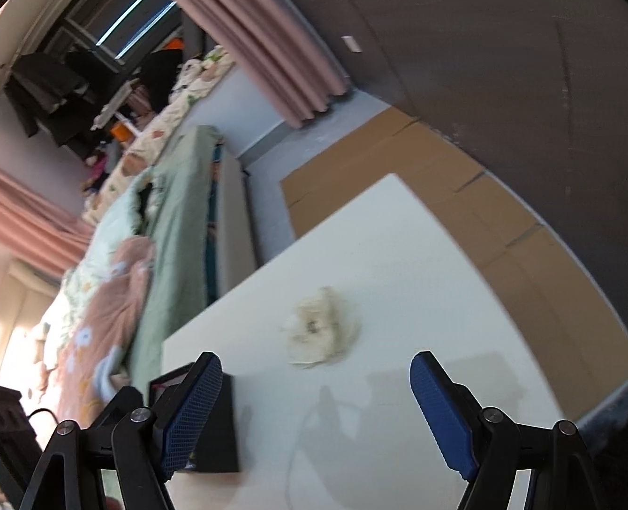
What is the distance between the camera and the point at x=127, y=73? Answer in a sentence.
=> Relative to the camera, the point at x=127, y=73 sits at a depth of 5.6 feet.
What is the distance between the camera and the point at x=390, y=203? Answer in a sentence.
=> Relative to the camera, the point at x=390, y=203 sits at a depth of 1.0 feet.
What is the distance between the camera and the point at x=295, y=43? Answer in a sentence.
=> Relative to the camera, the point at x=295, y=43 sits at a depth of 4.0 feet.
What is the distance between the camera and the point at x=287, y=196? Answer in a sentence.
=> Relative to the camera, the point at x=287, y=196 sits at a depth of 4.2 feet.
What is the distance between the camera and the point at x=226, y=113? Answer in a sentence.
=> Relative to the camera, the point at x=226, y=113 sits at a depth of 4.9 feet.
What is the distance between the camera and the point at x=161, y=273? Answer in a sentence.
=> Relative to the camera, the point at x=161, y=273 sits at a depth of 2.0 feet.
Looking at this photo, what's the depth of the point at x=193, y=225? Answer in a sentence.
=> The point at x=193, y=225 lies at roughly 2.5 feet from the camera.
